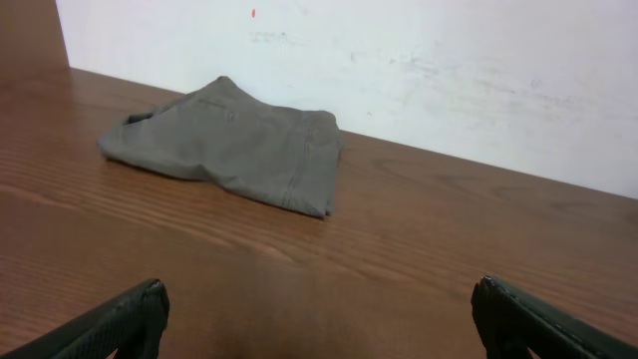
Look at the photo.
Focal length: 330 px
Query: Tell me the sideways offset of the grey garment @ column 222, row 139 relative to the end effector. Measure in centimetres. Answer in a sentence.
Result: The lateral move that lines the hand up with the grey garment is 12.5 cm to the left.
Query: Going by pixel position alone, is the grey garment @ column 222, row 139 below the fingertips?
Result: No.
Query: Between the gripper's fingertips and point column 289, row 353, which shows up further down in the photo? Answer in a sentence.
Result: Point column 289, row 353 is further down in the photo.
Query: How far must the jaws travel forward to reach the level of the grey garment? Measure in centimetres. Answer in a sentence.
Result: Along the tool axis, the grey garment sits beyond the tool tip by 32.0 cm.
